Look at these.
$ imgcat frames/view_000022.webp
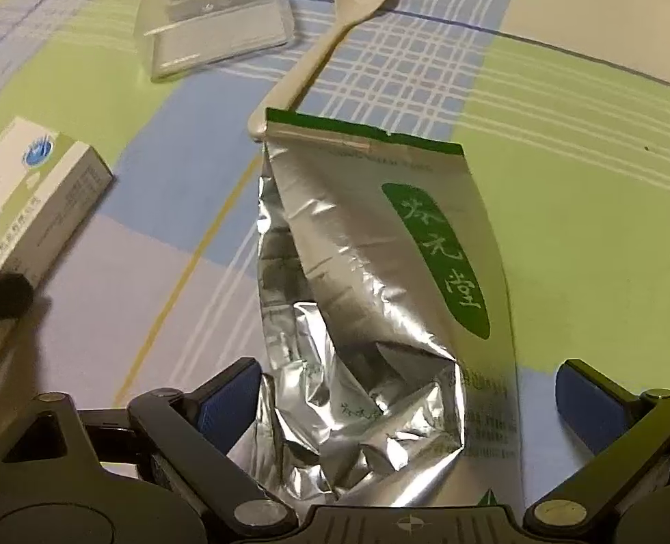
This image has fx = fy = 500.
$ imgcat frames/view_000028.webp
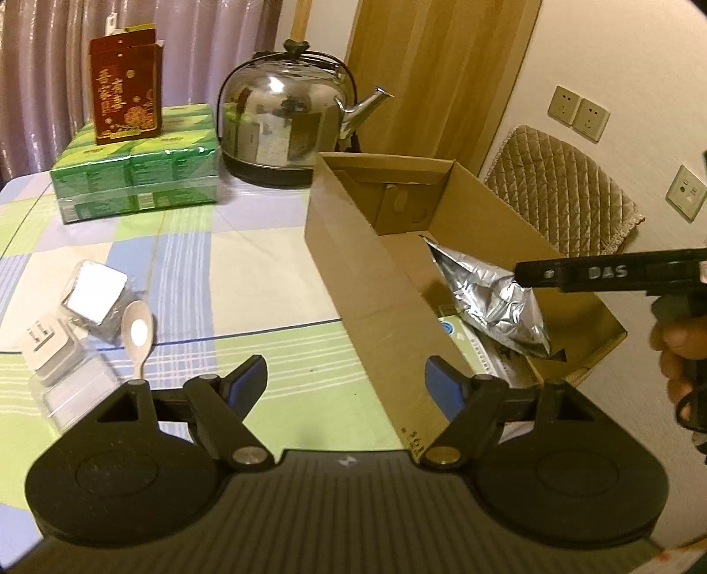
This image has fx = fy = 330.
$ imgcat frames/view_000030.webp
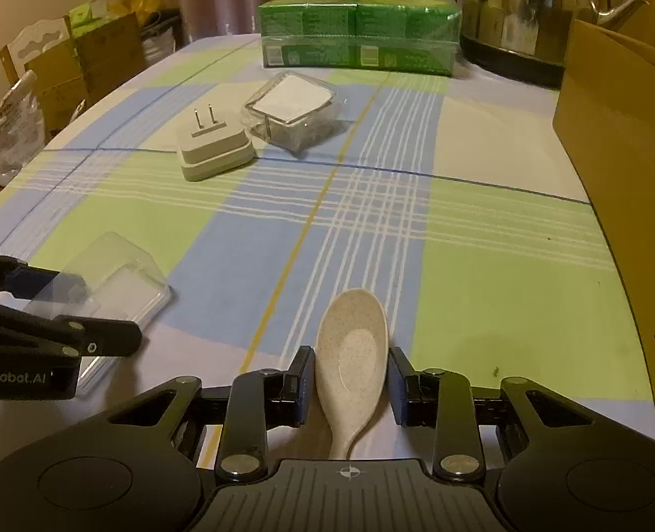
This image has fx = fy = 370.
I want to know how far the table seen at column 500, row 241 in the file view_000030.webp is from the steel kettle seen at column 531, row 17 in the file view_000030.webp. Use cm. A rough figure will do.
Around 40 centimeters.

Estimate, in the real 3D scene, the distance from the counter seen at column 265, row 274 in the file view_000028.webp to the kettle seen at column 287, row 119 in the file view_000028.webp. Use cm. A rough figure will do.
27 centimeters or so.

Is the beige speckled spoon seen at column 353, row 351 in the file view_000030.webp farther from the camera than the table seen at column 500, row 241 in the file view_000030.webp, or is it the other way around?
The table is more distant.

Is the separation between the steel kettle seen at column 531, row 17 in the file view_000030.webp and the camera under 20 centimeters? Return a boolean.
false

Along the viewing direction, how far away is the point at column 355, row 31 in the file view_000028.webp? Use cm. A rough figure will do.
It's roughly 51 centimeters from the lens.

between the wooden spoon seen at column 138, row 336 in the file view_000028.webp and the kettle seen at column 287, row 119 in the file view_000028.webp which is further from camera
The kettle, by depth.

